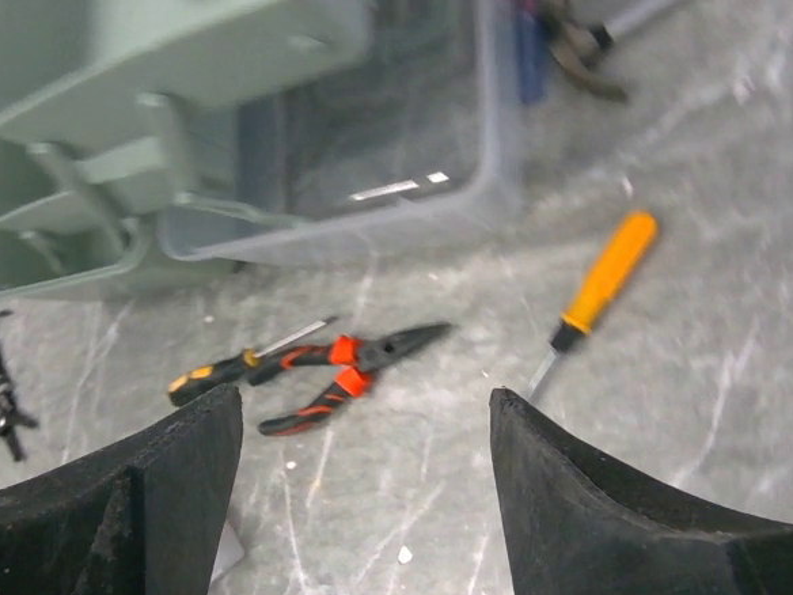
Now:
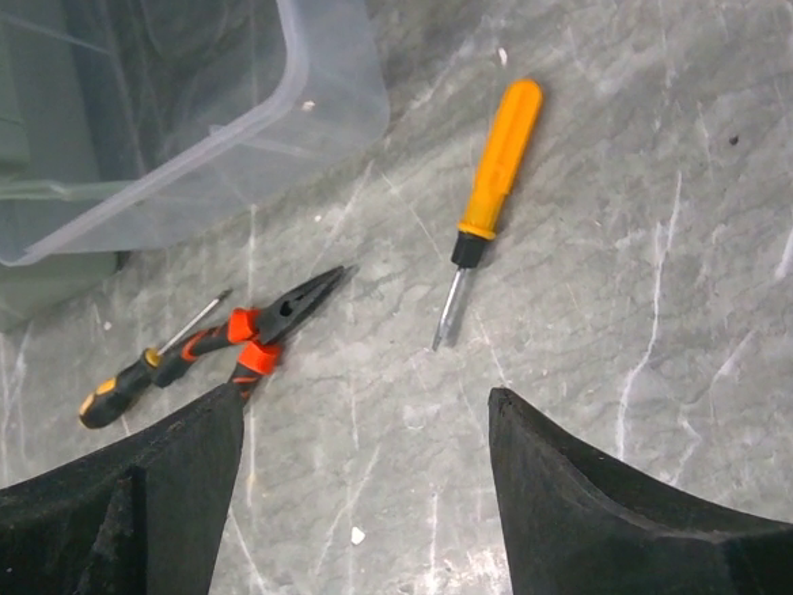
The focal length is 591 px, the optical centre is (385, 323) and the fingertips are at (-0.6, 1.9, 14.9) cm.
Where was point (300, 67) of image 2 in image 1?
[489, 171]
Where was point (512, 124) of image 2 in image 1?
[627, 247]
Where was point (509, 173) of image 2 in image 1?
[615, 284]
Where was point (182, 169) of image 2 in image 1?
[366, 224]
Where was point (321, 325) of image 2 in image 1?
[415, 367]
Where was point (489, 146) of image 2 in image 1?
[602, 258]
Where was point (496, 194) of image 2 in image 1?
[600, 299]
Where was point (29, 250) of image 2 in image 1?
[198, 251]
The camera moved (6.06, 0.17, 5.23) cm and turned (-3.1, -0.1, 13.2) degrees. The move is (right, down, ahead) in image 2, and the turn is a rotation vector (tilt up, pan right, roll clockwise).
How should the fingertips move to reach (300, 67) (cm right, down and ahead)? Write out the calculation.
In image 1: (489, 171)
Lens distortion: small
With the camera's turn undone = (489, 171) rotated by (3.1, 0.1, -13.2) degrees = (450, 116)
Shift in x = 450 - 300 = 150 px
Pixels from centre = 450 - 385 = 65 px
Depth = (focal length * move right - pixels from centre * move ahead) / shift = (591 * 6.06 - 65 * 5.23) / 150 = (3581.46 - 339.95) / 150 = 3241.51 / 150 = 21.6 cm
Right of the camera = (x - centre x) * depth / focal length = (300 - 385) * 21.6 / 591 = -3.1 cm
Down from the camera = (y - centre y) * depth / focal length = (67 - 323) * 21.6 / 591 = -9.4 cm
From the fingertips = (right, down, depth) - fingertips = (-3.1, -9.4, 21.6) - (-0.6, 1.9, 14.9) = (-2.5, -11.3, 6.7) cm
Between the fingers? no
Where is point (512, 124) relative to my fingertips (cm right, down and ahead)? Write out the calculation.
In image 1: (627, 247)
Lens distortion: small
With the camera's turn undone = (627, 247) rotated by (3.1, 0.1, -13.2) degrees = (603, 160)
Shift in x = 603 - 512 = 91 px
Pixels from centre = 603 - 385 = 218 px
Depth = (focal length * move right - pixels from centre * move ahead) / shift = (591 * 6.06 - 218 * 5.23) / 91 = (3581.46 - 1140.14) / 91 = 2441.32 / 91 = 26.8 cm
Right of the camera = (x - centre x) * depth / focal length = (512 - 385) * 26.8 / 591 = 5.8 cm
Down from the camera = (y - centre y) * depth / focal length = (124 - 323) * 26.8 / 591 = -9.0 cm
From the fingertips = (right, down, depth) - fingertips = (5.8, -9.0, 26.8) - (-0.6, 1.9, 14.9) = (6.4, -10.9, 11.9) cm
Between the fingers? no
